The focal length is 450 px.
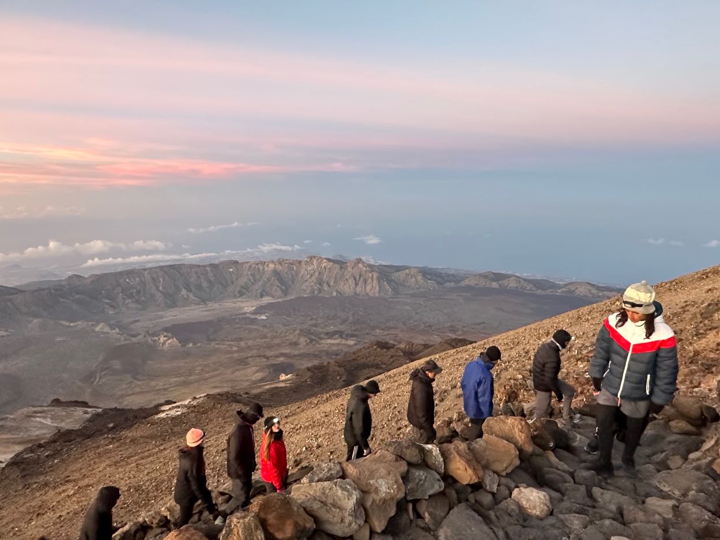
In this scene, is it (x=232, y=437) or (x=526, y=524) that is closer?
(x=526, y=524)

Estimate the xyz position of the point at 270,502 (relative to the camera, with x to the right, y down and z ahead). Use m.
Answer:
(-0.88, 2.32, 4.58)

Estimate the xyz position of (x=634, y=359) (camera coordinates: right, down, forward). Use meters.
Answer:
(3.31, 1.08, 5.37)

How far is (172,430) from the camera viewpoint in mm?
23925

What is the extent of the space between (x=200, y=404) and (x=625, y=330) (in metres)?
26.9

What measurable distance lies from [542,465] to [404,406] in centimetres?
991

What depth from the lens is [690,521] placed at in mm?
4901

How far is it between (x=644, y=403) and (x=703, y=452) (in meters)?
1.49

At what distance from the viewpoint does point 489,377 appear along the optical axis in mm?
7322

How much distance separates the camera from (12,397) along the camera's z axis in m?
72.0

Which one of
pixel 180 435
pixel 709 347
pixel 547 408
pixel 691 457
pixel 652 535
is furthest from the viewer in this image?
pixel 180 435

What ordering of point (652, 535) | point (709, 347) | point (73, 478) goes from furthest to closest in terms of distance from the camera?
point (73, 478)
point (709, 347)
point (652, 535)

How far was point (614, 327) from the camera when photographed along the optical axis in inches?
219

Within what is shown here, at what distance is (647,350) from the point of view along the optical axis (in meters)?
5.30

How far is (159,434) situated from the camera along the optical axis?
23694 millimetres

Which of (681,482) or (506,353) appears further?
(506,353)

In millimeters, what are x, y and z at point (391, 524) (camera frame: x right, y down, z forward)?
(363, 2835, 5091)

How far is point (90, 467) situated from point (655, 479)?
72.5 feet

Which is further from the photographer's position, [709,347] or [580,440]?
[709,347]

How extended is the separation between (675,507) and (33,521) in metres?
17.7

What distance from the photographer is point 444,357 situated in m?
25.9

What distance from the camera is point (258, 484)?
26.3ft

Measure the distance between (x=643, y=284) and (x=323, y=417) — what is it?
15.3 metres
